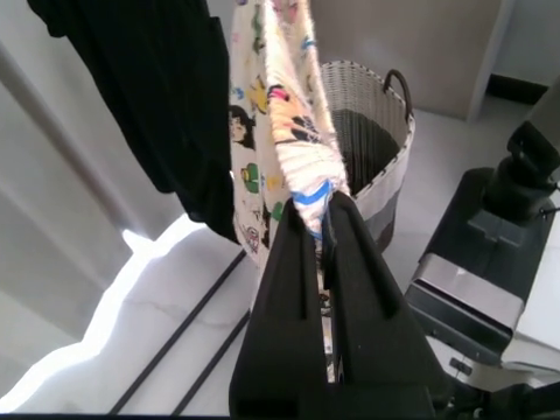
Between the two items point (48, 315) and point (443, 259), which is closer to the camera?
point (443, 259)

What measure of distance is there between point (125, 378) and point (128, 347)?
8.5cm

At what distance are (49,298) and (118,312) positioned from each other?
0.784ft

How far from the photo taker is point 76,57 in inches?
31.62

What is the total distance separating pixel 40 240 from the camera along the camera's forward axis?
2.785ft

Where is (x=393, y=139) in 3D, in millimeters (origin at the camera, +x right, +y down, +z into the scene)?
(301, -187, 1000)

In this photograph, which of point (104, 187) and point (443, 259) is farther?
point (104, 187)

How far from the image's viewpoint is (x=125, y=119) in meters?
0.621

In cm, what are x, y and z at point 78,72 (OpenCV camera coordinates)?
(-43.7, -29.8, 81.7)

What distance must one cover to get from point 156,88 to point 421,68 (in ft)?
4.046

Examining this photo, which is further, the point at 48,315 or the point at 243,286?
the point at 243,286

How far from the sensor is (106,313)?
3.519 feet

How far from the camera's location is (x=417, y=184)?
133.0cm

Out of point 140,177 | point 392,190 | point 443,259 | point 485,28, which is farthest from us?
point 485,28

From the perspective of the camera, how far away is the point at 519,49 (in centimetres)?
139.7

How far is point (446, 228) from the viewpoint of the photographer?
0.588m

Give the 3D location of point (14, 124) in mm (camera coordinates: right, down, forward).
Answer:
(-522, -169, 738)

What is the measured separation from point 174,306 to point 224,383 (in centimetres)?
27.9

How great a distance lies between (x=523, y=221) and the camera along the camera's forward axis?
57.6 cm

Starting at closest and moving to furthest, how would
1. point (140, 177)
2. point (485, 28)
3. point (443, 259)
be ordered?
1. point (443, 259)
2. point (140, 177)
3. point (485, 28)

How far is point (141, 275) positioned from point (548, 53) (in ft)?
5.292

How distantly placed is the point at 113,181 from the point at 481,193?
33.60 inches

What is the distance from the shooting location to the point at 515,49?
1.405 m
